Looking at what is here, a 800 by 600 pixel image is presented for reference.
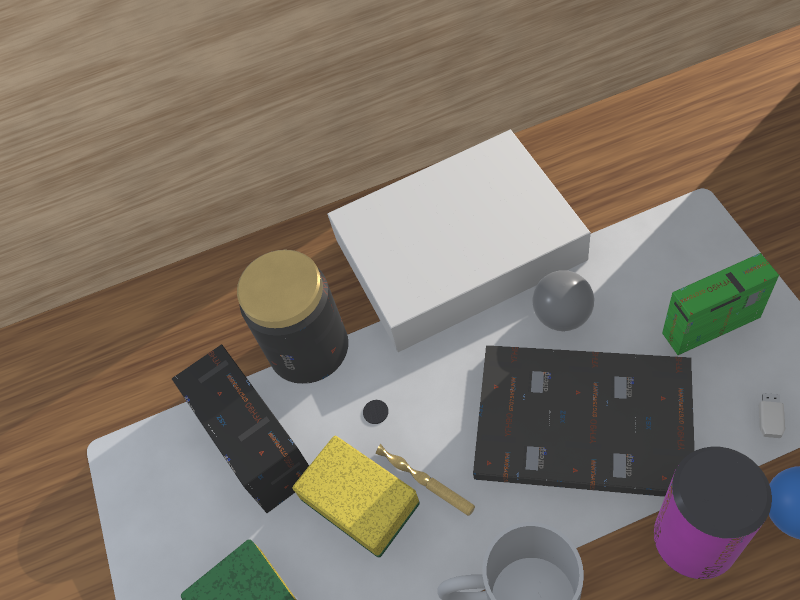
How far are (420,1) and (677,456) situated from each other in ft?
1.842

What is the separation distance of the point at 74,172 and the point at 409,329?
0.451 m

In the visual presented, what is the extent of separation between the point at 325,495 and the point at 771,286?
425 mm

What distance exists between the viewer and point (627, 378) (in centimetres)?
75.8

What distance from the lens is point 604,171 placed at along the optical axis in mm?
901

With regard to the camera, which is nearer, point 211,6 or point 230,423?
point 230,423

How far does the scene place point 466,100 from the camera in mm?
1100

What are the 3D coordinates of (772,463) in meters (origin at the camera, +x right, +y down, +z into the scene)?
(0.314, 0.138, 0.717)

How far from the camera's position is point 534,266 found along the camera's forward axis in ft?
2.651

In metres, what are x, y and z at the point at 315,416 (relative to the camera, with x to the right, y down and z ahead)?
(-0.079, 0.109, 0.797)

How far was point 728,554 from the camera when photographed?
61.2cm

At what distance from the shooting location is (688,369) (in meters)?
0.755

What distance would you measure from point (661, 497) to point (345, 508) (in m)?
0.265

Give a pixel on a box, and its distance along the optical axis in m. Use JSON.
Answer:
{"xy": [719, 303], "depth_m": 0.722}

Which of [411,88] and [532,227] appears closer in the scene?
[532,227]

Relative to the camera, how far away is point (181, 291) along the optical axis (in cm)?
89.5

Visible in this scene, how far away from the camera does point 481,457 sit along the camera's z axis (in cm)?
73.8

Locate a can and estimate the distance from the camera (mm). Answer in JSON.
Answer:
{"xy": [711, 511], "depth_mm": 583}
